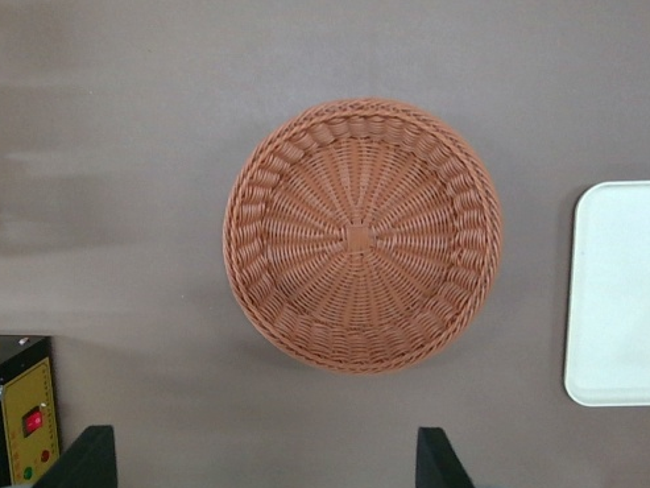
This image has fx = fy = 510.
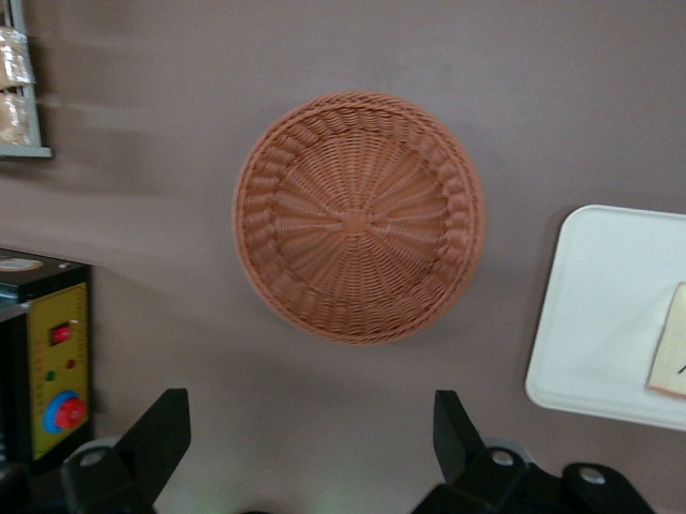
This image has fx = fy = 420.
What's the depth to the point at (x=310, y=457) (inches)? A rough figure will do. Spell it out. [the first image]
twenty-five inches
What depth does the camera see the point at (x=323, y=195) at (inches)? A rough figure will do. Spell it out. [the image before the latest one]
twenty-three inches
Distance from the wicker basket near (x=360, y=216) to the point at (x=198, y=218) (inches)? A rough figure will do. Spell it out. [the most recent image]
nine inches
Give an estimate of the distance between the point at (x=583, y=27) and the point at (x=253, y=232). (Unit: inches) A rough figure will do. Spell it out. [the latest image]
seventeen inches
